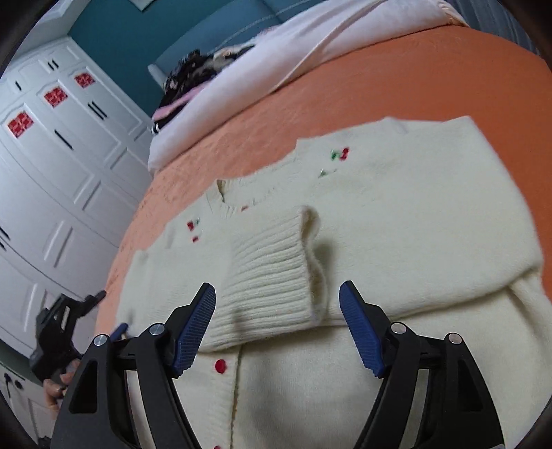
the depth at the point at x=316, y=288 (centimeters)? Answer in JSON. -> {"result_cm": 12.3}
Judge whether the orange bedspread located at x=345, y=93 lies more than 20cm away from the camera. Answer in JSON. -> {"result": true}
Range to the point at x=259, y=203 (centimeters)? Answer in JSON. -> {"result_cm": 23.6}
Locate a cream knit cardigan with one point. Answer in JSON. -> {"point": [397, 221]}
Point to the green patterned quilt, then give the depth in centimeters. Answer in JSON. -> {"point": null, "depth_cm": null}
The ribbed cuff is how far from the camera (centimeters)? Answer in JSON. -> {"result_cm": 13.5}
